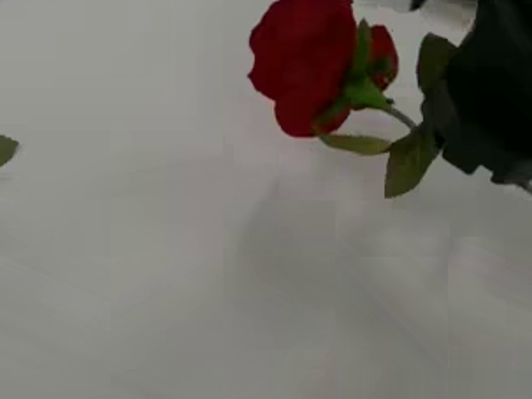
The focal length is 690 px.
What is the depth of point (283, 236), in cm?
44.7
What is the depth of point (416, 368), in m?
0.399
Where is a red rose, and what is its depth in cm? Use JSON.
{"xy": [302, 51], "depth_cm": 38.3}
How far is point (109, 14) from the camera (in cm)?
56.8
